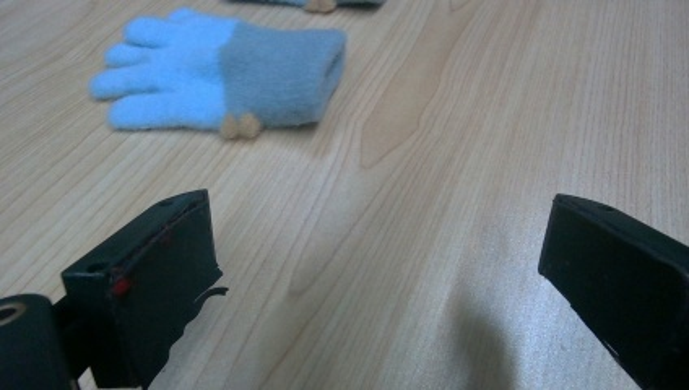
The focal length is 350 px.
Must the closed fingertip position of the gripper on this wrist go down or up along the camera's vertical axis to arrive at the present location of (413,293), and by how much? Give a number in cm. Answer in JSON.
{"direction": "down", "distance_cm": 2.5}

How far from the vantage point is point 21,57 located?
0.205m

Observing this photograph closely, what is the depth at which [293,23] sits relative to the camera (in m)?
0.211

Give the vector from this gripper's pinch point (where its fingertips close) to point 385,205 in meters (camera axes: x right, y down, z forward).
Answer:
(0.007, -0.003, 0.024)

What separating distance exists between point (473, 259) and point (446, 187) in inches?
1.23

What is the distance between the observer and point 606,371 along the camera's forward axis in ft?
0.338

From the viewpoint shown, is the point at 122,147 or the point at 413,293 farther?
the point at 122,147

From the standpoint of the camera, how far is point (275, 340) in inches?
4.41

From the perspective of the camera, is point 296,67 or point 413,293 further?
point 296,67

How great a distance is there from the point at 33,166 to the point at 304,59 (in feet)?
0.431

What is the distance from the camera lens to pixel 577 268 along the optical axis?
8.0 cm

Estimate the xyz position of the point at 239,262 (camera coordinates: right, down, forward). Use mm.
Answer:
(-38, 24, 127)

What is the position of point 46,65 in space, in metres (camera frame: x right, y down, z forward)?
(-0.169, -0.074, 0.199)

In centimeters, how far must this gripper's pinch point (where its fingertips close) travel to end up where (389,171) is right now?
3.9

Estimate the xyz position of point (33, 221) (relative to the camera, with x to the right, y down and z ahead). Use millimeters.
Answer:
(-126, 11, 141)

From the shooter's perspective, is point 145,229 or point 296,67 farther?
point 296,67

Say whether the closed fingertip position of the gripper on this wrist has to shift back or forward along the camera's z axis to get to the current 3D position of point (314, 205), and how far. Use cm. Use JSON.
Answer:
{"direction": "forward", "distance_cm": 2.6}

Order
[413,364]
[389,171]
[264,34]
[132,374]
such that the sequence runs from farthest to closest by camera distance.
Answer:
[264,34], [389,171], [413,364], [132,374]

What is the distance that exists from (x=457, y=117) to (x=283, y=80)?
0.264 ft

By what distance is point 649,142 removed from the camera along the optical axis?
0.491ft

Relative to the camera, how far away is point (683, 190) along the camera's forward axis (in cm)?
13.6

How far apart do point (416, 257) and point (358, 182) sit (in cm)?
3.9

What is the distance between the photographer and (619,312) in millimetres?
69

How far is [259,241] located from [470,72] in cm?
13.4

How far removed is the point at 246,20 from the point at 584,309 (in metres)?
0.222

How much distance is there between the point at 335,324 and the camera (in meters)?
0.114

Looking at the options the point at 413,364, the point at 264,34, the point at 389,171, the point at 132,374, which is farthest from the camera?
the point at 264,34
